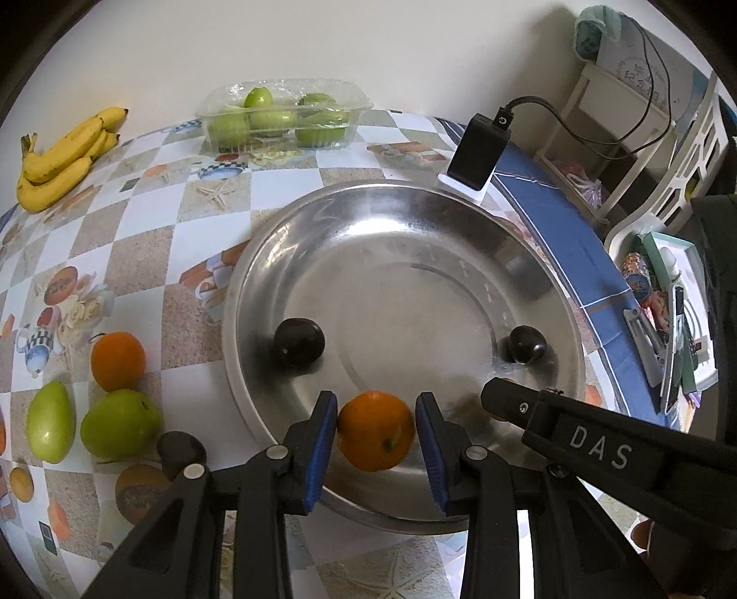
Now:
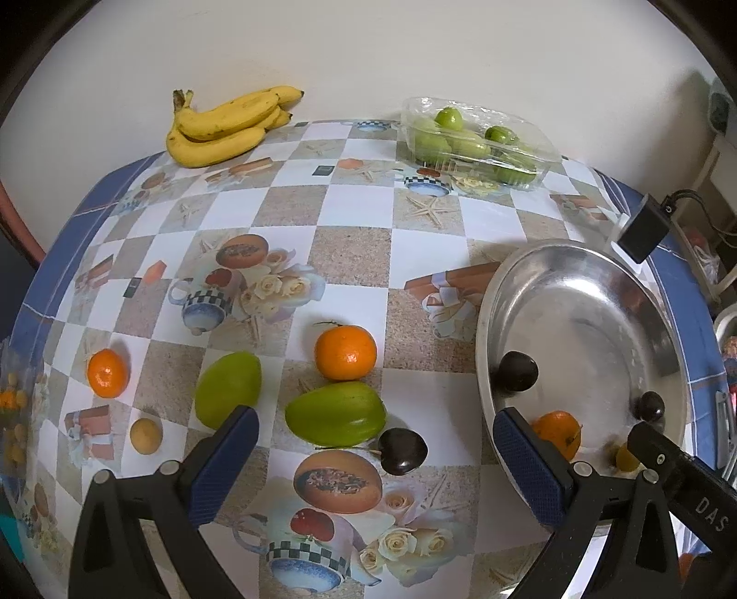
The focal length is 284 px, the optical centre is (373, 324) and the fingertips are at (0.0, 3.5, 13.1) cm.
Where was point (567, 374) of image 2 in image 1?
[392, 330]
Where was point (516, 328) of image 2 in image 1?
[303, 291]
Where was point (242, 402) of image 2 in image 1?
[60, 432]
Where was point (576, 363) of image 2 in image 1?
[403, 315]
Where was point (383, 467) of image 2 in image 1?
[164, 475]
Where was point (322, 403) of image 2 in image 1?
[96, 416]
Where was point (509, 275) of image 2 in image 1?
[273, 236]
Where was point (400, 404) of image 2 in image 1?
[180, 404]
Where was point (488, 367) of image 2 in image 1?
[240, 344]
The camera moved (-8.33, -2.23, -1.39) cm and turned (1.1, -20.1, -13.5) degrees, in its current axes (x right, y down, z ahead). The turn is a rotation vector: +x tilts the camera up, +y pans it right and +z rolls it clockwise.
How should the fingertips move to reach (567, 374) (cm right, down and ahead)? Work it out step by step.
In image 1: (392, 330)
Lens distortion: too large to triangulate
Estimated depth ≈ 17.8 cm
Right of the camera ≈ 14.9 cm
Down from the camera ≈ 3.8 cm
Offset = (right, down, depth) − fingertips = (14.9, 3.8, 17.8) − (0.0, 3.5, 13.1) = (14.9, 0.3, 4.7) cm
Is that point where the fingertips would close? no
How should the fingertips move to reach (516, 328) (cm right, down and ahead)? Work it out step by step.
In image 1: (303, 291)
Lens distortion: too large to triangulate
Estimated depth ≈ 19.1 cm
Right of the camera ≈ 10.6 cm
Down from the camera ≈ 0.3 cm
Offset = (right, down, depth) − fingertips = (10.6, 0.3, 19.1) − (0.0, 3.5, 13.1) = (10.6, -3.2, 6.0) cm
Is that point where the fingertips would close? no
